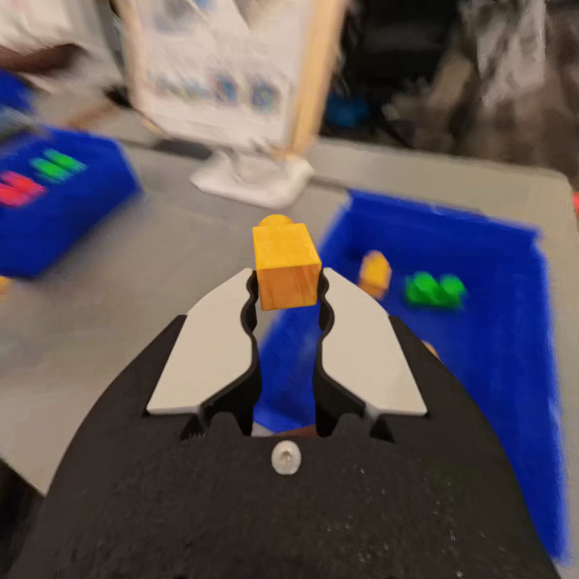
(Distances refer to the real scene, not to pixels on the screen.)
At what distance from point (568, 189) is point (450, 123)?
2.022 meters

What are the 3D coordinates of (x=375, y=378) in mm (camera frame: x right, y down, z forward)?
(25, 25, 70)

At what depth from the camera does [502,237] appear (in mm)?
281

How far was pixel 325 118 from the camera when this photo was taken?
2003mm

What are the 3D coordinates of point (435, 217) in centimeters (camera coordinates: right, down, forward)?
(18.0, -8.8, 29.9)

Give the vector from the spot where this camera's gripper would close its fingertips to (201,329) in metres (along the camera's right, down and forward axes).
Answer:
(-0.030, 0.024, -0.058)

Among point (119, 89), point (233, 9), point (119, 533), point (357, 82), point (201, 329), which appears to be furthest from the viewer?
point (357, 82)

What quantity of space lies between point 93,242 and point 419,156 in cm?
68.4

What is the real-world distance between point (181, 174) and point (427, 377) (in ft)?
2.106

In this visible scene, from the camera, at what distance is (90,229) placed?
0.469m

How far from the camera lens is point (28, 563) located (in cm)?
4.0

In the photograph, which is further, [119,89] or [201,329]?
[119,89]

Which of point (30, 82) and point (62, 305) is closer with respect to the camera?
point (62, 305)

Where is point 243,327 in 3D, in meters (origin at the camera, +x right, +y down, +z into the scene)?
(-0.016, 0.014, 0.087)

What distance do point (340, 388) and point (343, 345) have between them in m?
0.016

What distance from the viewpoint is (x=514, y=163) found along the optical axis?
1617 mm

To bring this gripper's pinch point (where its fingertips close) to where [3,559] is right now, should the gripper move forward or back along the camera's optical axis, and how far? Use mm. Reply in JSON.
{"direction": "forward", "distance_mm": 135}

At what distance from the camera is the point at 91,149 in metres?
0.504

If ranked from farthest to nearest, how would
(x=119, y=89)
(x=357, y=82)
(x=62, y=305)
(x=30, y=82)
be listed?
(x=357, y=82), (x=119, y=89), (x=30, y=82), (x=62, y=305)

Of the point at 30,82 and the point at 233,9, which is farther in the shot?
the point at 30,82

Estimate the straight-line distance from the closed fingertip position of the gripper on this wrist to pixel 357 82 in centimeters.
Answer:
187.9

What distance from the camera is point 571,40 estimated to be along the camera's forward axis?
109.21 inches

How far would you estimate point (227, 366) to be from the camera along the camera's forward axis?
0.073 meters

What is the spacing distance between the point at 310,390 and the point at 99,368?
274mm

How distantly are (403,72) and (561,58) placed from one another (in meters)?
2.728

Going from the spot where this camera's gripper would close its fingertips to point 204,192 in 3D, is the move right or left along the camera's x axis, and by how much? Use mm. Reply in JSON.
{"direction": "left", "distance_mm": 181}

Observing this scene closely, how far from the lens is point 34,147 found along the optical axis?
19.67 inches
